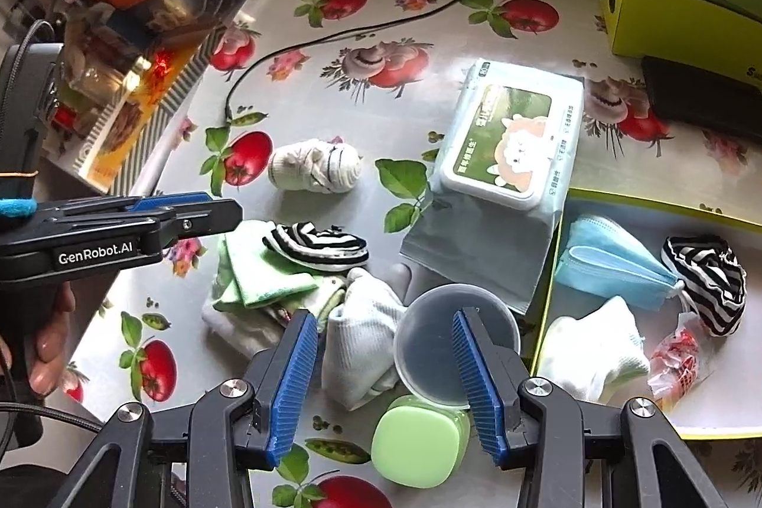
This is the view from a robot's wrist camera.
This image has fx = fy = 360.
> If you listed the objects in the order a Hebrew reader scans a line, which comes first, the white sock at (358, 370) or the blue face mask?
the blue face mask
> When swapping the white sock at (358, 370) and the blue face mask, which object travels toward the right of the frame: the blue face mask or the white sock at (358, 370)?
the white sock
